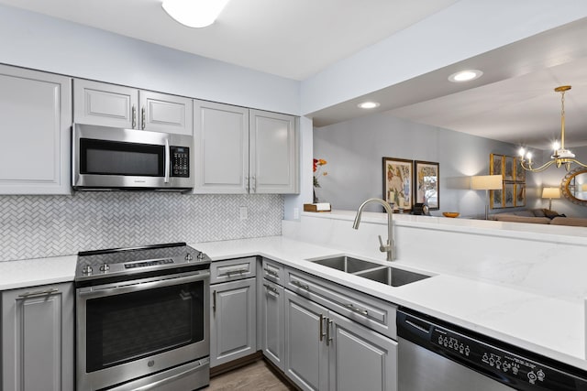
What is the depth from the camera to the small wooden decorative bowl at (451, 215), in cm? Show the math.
Edge pixels: (442, 214), (459, 215)
Actual size across the line of sight ≈ 23.3 cm
Size in pixels = √((459 − 442)² + (215 − 214)²) = 17 px
Focal length ≈ 310 px
Distance = focal length × actual size / size in pixels = 310 × 23.3 / 17 = 424.9 cm
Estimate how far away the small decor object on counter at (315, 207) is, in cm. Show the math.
Edge pixels: (303, 208), (331, 207)
Actual size across the line of sight ≈ 25.7 cm
Size in pixels = √((331 − 303)² + (208 − 207)²) = 28 px
Distance = focal length × actual size / size in pixels = 310 × 25.7 / 28 = 284.5 cm
